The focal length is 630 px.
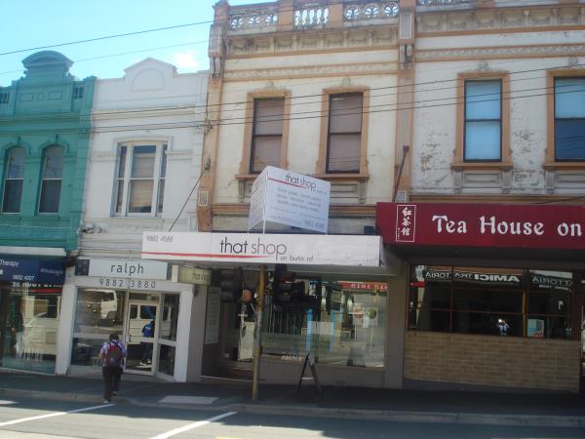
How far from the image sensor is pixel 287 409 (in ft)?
39.5

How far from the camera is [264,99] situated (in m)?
16.1

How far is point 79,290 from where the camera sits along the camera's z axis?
16.9m

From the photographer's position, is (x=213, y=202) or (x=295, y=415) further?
(x=213, y=202)

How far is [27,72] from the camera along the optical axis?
18562 millimetres

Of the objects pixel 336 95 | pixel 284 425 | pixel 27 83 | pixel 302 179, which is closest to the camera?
pixel 284 425

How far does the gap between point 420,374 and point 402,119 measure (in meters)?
5.86

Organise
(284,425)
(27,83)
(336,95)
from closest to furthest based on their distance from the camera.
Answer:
(284,425), (336,95), (27,83)

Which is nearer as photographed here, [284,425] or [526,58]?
[284,425]

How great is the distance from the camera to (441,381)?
1406cm

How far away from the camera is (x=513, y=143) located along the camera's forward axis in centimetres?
1398

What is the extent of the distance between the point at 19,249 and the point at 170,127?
211 inches

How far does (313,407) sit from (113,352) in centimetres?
449

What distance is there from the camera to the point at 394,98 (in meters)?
14.9

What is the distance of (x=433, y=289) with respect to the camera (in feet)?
47.5

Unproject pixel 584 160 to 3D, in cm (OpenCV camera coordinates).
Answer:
(636, -128, 1366)

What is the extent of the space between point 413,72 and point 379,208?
4419mm

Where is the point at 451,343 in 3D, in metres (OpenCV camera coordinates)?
(3.61, 2.81, 14.20)

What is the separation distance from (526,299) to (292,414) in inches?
234

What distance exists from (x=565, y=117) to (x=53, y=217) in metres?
13.3

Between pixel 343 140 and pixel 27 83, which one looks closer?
pixel 343 140

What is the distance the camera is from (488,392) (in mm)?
13672

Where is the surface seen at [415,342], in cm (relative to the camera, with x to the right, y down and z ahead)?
(282, 282, 1433)
